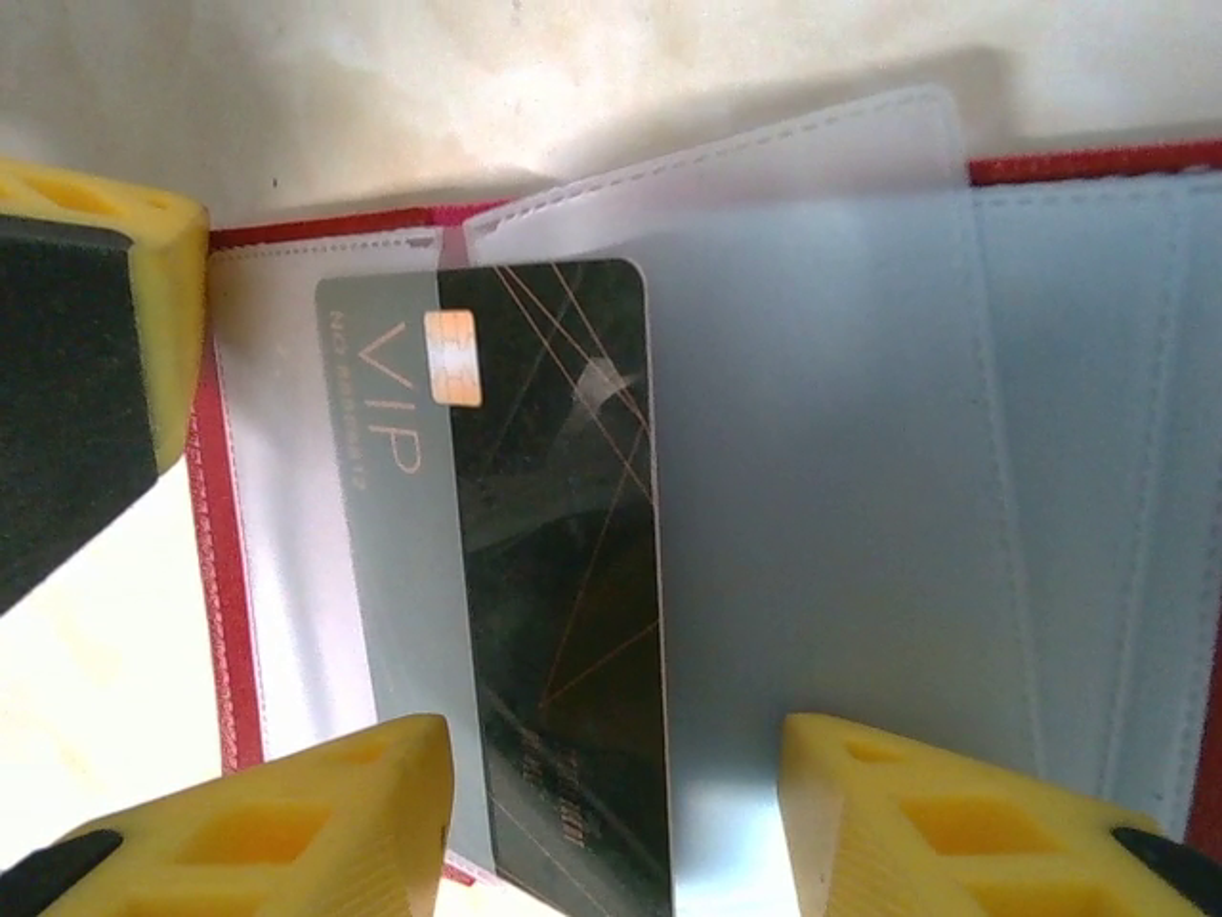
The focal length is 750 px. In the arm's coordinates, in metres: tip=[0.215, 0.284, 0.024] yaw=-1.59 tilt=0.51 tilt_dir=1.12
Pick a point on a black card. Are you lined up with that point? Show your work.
Black card: at (554, 574)
Where the gripper would land: (622, 743)
Gap right in the picture ≈ -0.010 m
Gap up in the picture ≈ 0.021 m
Picture right, in the arm's axes = (cos(yaw), sin(yaw)) = (cos(-1.59), sin(-1.59)) = (-0.019, -1.000)
Picture up, in the arm's axes = (-sin(yaw), cos(yaw)) = (1.000, -0.019)
Move = gap right · picture right + gap up · picture up = -0.010 · (-0.019, -1.000) + 0.021 · (1.000, -0.019) = (0.021, 0.010) m
Goal = tip + move = (0.215, 0.284) + (0.021, 0.010) = (0.236, 0.294) m
Distance to move = √(0.021² + 0.010²) = 0.023 m
Lined up (within 0.02 m)? 0.023 ≥ 0.02, so no
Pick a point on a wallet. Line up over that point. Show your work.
Wallet: at (214, 574)
Where the gripper would land: (622, 743)
Gap right in the picture ≈ -0.090 m
Gap up in the picture ≈ 0.003 m
Picture right, in the arm's axes = (cos(yaw), sin(yaw)) = (cos(-1.59), sin(-1.59)) = (-0.019, -1.000)
Picture up, in the arm's axes = (-sin(yaw), cos(yaw)) = (1.000, -0.019)
Move = gap right · picture right + gap up · picture up = -0.090 · (-0.019, -1.000) + 0.003 · (1.000, -0.019) = (0.005, 0.090) m
Goal = tip + move = (0.215, 0.284) + (0.005, 0.090) = (0.220, 0.374) m
Distance to move = √(0.005² + 0.090²) = 0.090 m
Lined up before moving (within 0.02 m)? 0.090 ≥ 0.02, so no
